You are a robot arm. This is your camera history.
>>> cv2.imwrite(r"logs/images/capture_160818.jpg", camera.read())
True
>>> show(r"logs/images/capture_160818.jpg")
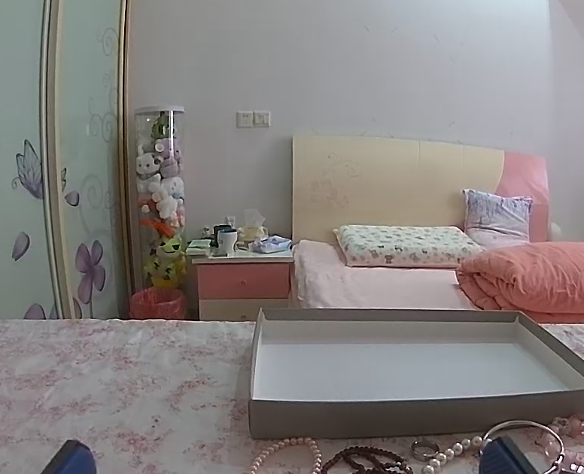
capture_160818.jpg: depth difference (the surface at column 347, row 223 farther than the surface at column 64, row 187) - 0.80 metres
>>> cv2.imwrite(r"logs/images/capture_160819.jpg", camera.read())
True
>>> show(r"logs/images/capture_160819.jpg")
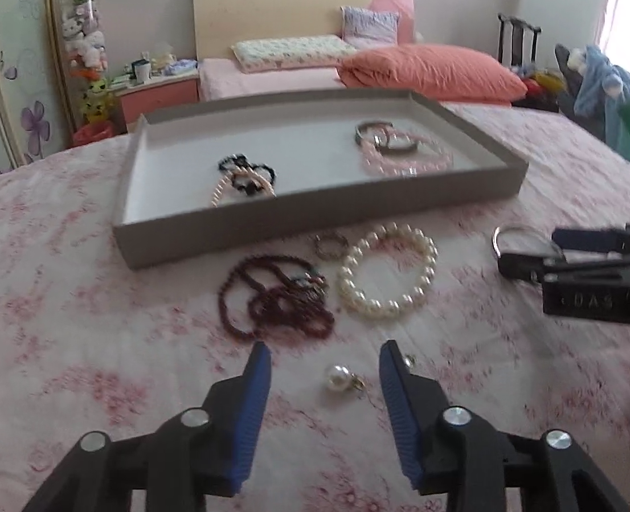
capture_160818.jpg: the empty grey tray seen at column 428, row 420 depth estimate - 0.32 metres
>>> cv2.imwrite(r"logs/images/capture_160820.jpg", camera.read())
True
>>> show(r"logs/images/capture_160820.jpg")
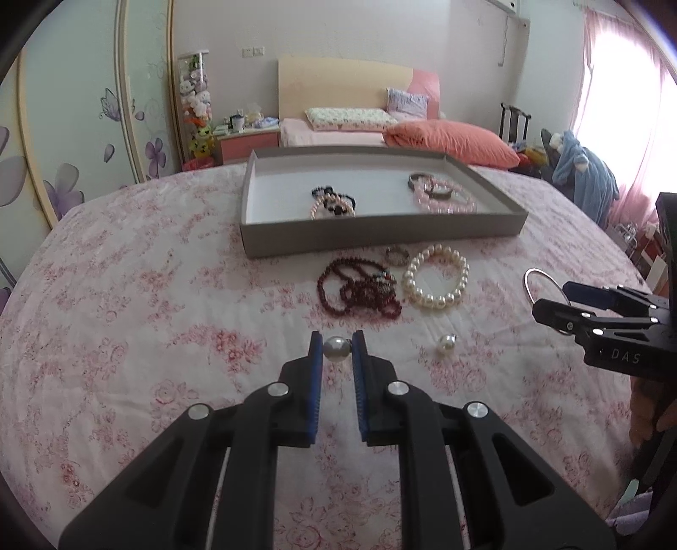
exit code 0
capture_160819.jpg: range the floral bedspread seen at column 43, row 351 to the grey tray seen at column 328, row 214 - 0.20 metres
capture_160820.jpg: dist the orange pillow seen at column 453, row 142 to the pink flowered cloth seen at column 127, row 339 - 1.40 metres
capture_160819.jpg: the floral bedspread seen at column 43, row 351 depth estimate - 0.15 metres
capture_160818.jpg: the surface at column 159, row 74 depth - 2.31 metres
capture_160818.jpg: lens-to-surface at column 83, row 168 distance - 1.81 metres
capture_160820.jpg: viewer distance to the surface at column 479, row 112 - 2.17 metres
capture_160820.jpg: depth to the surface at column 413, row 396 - 0.07 metres
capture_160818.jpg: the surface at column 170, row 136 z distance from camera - 2.18 metres
